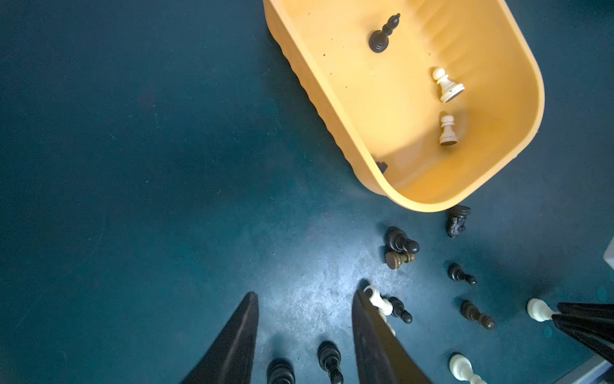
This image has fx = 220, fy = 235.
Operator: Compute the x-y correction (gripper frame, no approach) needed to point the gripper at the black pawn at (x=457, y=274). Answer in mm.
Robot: right 156, then down 85
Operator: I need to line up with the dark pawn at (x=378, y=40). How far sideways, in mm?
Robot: right 72
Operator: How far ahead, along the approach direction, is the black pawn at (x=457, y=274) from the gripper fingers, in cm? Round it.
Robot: 10
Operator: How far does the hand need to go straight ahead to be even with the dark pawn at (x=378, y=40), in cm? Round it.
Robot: 18
